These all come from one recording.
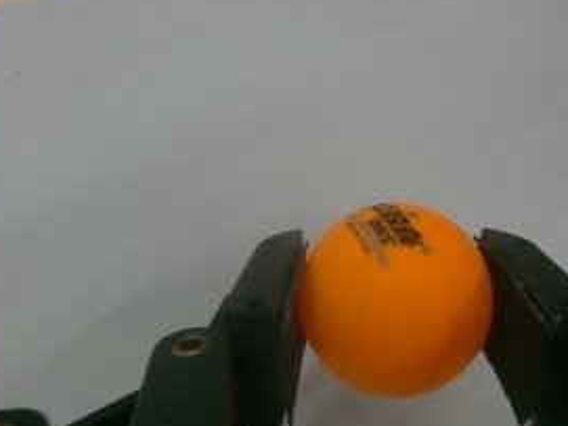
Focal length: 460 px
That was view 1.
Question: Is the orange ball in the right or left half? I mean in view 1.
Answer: Right.

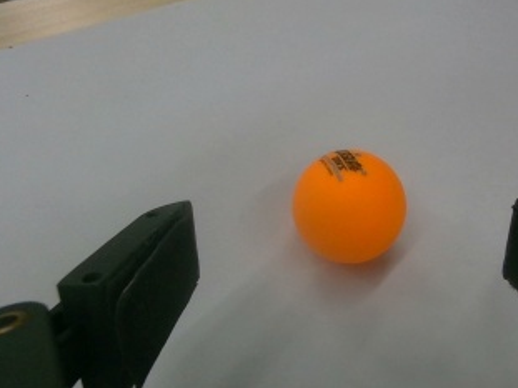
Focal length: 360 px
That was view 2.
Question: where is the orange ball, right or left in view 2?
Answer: Right.

